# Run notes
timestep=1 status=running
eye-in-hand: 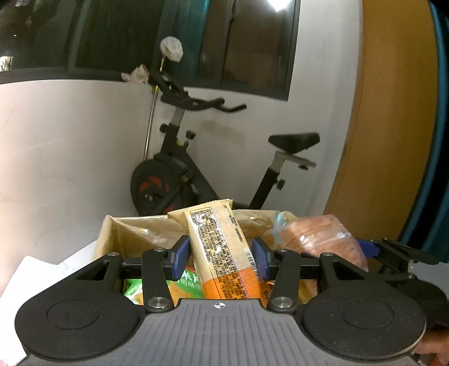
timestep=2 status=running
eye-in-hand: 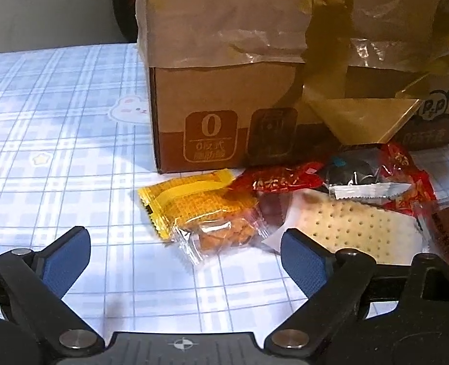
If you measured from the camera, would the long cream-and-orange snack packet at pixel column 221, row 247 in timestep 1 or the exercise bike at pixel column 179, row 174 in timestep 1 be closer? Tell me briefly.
Going with the long cream-and-orange snack packet.
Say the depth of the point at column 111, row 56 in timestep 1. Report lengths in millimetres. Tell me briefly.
Close to 837 mm.
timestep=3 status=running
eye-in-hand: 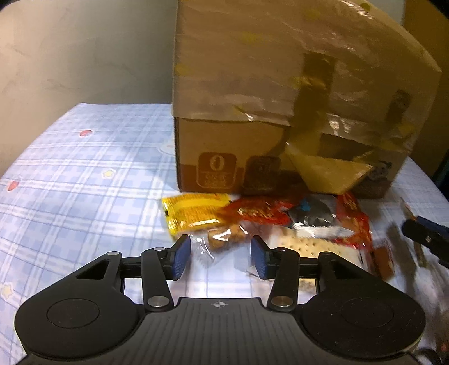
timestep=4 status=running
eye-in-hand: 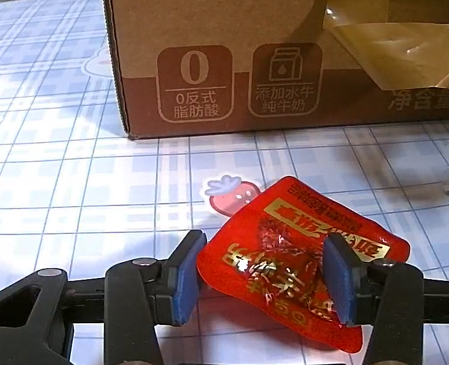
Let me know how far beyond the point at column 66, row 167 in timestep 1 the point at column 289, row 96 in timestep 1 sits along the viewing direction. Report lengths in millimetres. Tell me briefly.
Looks like 265 mm.
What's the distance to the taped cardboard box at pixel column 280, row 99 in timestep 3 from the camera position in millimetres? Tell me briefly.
That's 145 mm.
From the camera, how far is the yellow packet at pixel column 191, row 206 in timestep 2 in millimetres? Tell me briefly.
It's 217 mm away.
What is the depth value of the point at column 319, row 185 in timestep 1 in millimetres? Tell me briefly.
About 1059 mm from the camera.
